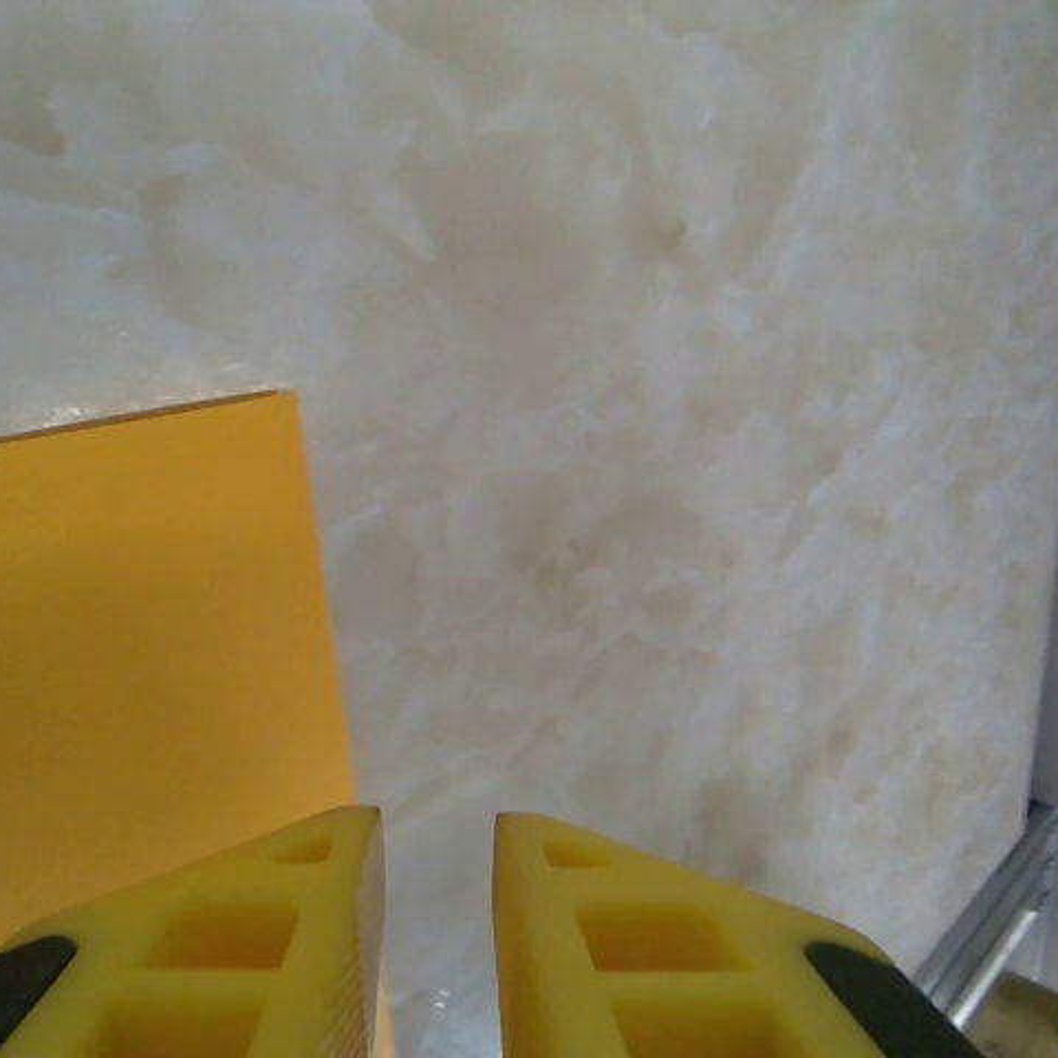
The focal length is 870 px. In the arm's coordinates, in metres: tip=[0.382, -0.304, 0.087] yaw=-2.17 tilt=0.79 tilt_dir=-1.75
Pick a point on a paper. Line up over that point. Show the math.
Paper: at (29, 660)
Spot straight below the gripper: (159, 692)
Error right in the picture ≈ -0.020 m
Error up in the picture ≈ 0.009 m
Picture right, in the arm's axes = (cos(yaw), sin(yaw)) = (cos(-2.17), sin(-2.17)) = (-0.564, -0.826)
Picture up, in the arm's axes = (-sin(yaw), cos(yaw)) = (0.826, -0.564)
Move = error right * picture right + error up * picture up = -0.020 * (-0.564, -0.826) + 0.009 * (0.826, -0.564) = (0.019, 0.011) m
Target = tip + move = (0.382, -0.304) + (0.019, 0.011) = (0.401, -0.293) m
Length of the move = sqrt(0.019^2 + 0.011^2) = 0.022 m
Lined up to begin with (within 0.02 m)? 0.022 >= 0.02, so no
